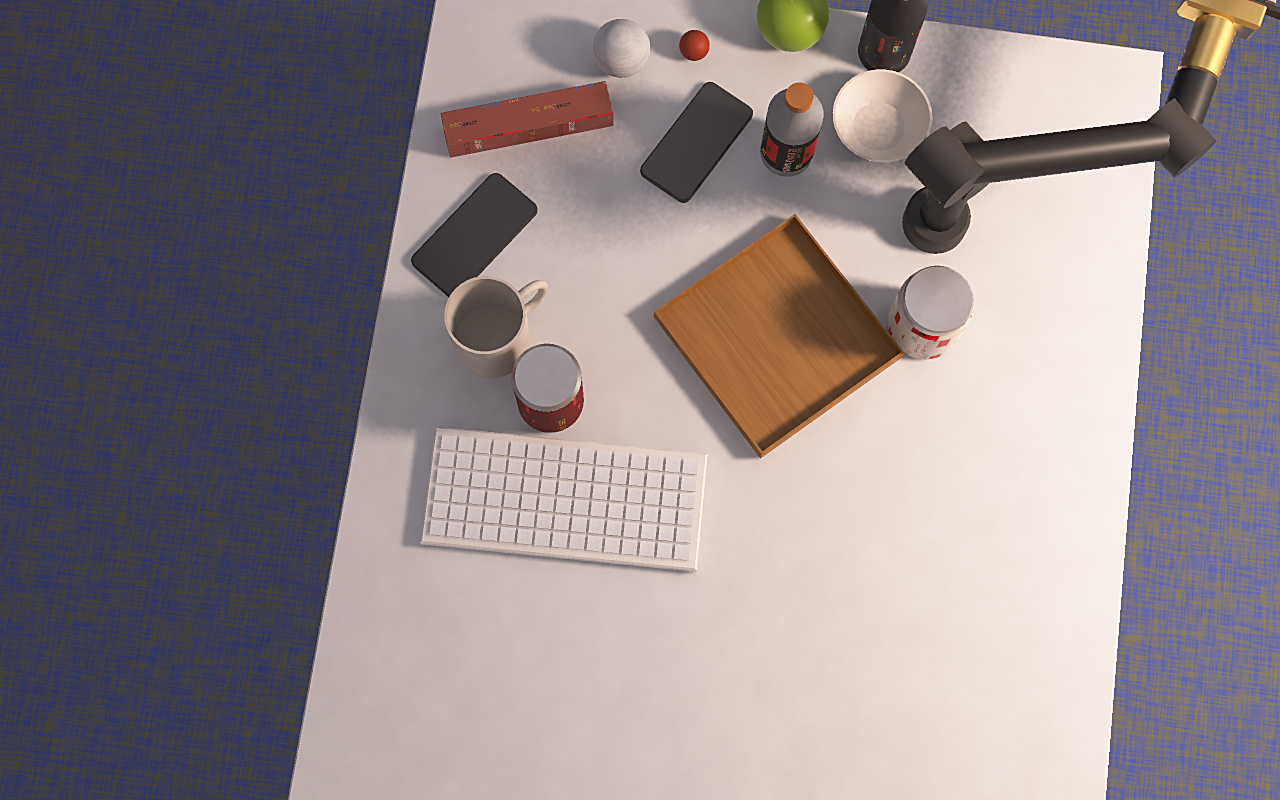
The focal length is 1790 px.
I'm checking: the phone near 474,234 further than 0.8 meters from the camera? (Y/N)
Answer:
Y
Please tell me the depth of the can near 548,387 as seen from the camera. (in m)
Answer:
1.9 meters
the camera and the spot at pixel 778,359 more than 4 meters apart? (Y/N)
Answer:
N
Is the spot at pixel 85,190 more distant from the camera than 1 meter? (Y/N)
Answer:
Y
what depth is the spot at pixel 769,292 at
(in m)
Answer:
2.0 meters
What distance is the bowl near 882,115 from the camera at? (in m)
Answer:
2.1 meters
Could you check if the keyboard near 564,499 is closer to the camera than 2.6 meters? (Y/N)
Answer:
Y
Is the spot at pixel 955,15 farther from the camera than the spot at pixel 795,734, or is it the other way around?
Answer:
The spot at pixel 955,15
